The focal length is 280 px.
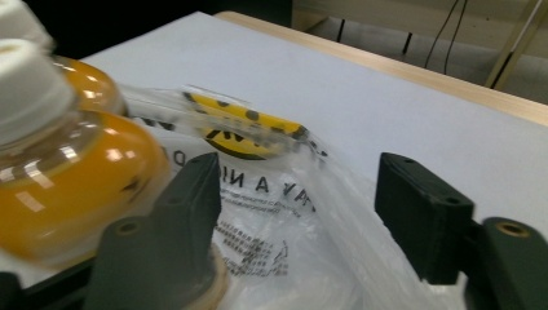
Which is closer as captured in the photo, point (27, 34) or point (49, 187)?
point (49, 187)

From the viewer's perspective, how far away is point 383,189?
9.7 centimetres

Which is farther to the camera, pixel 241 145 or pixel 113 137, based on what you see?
pixel 241 145

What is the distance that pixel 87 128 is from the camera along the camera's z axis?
0.087 m

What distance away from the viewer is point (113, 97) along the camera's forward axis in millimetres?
139

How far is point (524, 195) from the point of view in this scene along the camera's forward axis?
0.212 m

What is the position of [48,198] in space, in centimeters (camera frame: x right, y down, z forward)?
(-6.4, 1.2, 7.9)

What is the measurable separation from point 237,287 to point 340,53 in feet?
1.154

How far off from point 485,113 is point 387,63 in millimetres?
148

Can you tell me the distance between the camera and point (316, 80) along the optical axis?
34.6 centimetres

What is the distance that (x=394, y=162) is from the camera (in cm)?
9.3

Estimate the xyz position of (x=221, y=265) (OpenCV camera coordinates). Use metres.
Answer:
(-0.035, 0.074, 0.187)

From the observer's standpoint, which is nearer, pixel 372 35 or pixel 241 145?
pixel 241 145

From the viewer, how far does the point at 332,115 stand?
29.8 centimetres

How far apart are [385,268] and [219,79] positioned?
0.964 ft

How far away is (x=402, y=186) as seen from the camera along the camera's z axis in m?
0.085

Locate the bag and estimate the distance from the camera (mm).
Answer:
(246, 129), 238 mm

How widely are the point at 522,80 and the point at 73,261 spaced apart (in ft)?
5.599
